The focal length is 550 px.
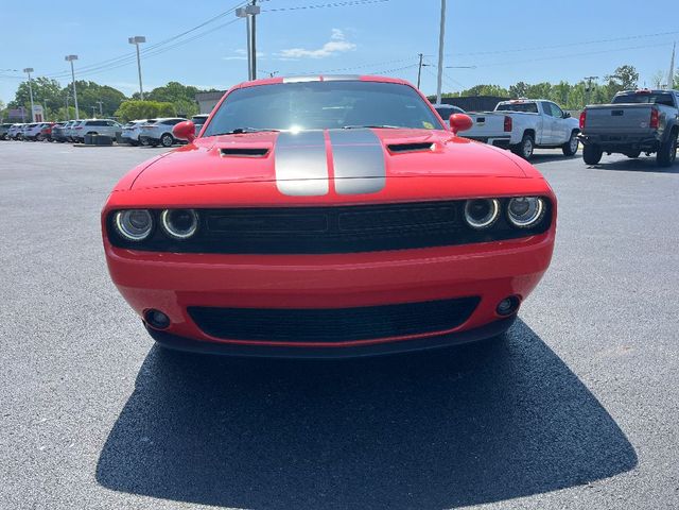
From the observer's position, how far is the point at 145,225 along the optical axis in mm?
2215

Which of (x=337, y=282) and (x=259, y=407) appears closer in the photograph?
(x=337, y=282)

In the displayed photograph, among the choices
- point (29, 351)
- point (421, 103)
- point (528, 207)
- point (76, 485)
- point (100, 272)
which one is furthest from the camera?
point (100, 272)

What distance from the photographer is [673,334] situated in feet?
10.5

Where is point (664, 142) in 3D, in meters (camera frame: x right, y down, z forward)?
(7.27, -2.50, 12.40)

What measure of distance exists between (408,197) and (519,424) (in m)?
1.06

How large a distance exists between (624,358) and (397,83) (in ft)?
8.05

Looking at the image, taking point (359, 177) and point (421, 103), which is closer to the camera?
point (359, 177)

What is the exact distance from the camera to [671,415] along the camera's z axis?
2330 millimetres

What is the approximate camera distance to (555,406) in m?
2.42

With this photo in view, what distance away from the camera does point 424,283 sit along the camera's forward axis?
208cm

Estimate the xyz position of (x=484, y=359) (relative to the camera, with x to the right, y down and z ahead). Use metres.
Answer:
(0.75, 0.54, 2.88)

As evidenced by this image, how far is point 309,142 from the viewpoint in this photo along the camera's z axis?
2549mm

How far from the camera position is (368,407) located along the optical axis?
2439 mm

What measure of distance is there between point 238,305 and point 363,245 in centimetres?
53

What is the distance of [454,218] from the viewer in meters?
2.17

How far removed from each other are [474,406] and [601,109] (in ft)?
39.3

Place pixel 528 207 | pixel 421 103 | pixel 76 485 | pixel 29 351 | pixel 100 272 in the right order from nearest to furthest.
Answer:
pixel 76 485
pixel 528 207
pixel 29 351
pixel 421 103
pixel 100 272

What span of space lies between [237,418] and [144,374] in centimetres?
69

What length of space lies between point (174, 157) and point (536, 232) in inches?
65.4

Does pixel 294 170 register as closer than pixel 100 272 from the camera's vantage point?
Yes

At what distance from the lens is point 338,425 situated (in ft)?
7.57

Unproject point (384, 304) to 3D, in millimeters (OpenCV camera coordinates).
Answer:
(170, 186, 2096)
